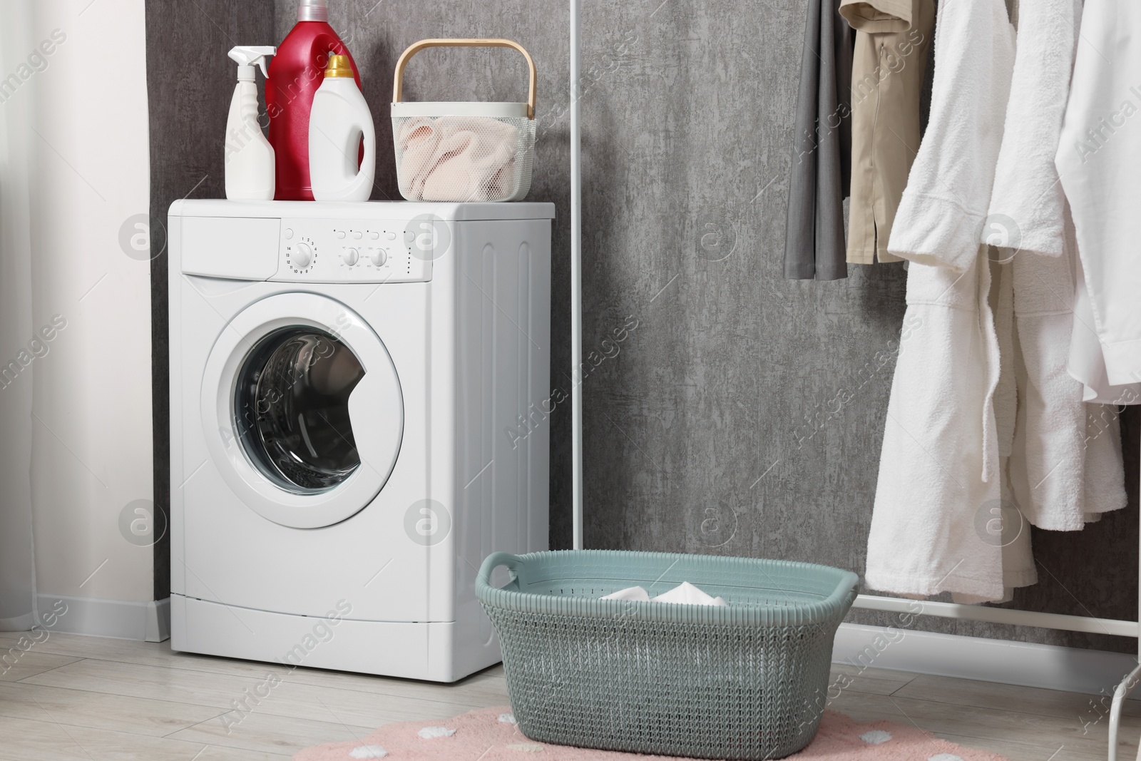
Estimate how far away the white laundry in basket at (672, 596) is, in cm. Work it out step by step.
Edges: (602, 597), (726, 604)
Real span ≈ 21.1 cm
Span in the image = √((726 − 602)² + (604 − 597)²) = 124 px
Focal length ≈ 3110 px
Distance from the camera = focal length × real span / span in the image = 3110 × 21.1 / 124 = 529.2 cm
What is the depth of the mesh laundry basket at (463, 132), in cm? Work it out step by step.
Edges: (463, 38), (463, 201)
Real span ≈ 29.5 cm
Span in the image = 201 − 38 = 163 px
Distance from the camera = focal length × real span / span in the image = 3110 × 29.5 / 163 = 562.9 cm
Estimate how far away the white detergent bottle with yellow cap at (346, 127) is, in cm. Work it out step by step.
Edges: (342, 54), (341, 200)
Real span ≈ 27.0 cm
Span in the image = √((342 − 341)² + (200 − 54)²) = 146 px
Distance from the camera = focal length × real span / span in the image = 3110 × 27.0 / 146 = 575.1 cm
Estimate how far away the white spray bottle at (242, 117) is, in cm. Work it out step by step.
Edges: (250, 46), (249, 199)
Real span ≈ 28.4 cm
Span in the image = √((250 − 249)² + (199 − 46)²) = 153 px
Distance from the camera = focal length × real span / span in the image = 3110 × 28.4 / 153 = 577.3 cm
